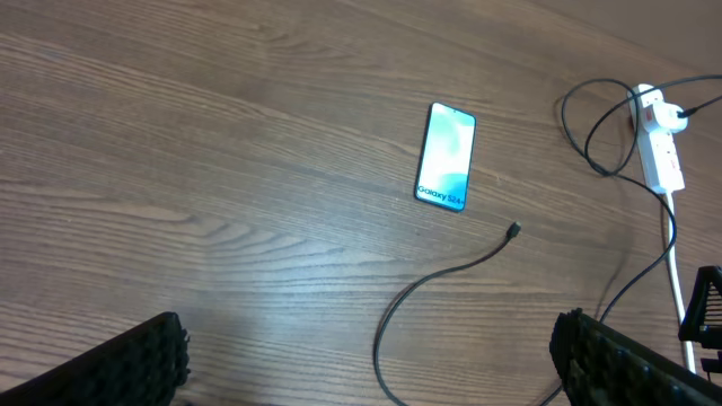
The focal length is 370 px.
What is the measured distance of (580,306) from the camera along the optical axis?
1.754 feet

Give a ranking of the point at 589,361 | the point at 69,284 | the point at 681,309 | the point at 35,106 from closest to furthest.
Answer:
the point at 589,361 < the point at 69,284 < the point at 35,106 < the point at 681,309

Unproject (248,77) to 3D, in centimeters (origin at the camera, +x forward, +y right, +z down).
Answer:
(48.3, -15.0, -16.7)

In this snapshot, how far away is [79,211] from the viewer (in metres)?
0.386

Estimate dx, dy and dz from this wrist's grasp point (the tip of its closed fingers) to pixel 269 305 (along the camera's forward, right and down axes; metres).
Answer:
(0.320, -0.104, 0.081)

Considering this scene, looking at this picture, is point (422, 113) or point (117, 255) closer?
point (117, 255)

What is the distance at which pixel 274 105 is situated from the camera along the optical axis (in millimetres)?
483

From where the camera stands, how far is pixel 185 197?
1.380 feet

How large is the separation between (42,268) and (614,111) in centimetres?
87.2

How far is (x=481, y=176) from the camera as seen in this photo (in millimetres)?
545

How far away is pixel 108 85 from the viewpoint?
1.411 ft

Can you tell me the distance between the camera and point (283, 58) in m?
0.505

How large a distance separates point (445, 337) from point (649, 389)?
427mm

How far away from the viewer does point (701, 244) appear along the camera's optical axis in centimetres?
63.9

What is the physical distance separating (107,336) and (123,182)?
6.44 inches

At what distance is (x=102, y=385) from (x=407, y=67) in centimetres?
56.3

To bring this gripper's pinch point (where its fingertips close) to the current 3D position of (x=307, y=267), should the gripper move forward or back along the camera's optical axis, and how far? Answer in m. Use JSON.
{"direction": "forward", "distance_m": 0.344}

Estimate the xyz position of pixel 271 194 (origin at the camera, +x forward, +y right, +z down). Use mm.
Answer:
(450, -111, -11)

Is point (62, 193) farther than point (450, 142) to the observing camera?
No

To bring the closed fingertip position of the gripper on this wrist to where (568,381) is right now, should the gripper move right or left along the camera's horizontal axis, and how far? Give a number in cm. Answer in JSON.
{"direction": "right", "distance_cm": 5.1}

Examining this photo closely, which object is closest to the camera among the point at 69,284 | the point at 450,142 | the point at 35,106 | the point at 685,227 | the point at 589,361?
the point at 589,361

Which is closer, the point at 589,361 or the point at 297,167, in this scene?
the point at 589,361

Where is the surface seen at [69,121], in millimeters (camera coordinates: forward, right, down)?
(407, -329, -93)

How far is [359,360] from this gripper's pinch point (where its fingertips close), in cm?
36.3

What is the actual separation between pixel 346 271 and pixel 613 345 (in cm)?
38.8

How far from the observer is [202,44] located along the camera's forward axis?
477 millimetres

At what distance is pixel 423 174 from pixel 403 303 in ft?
0.581
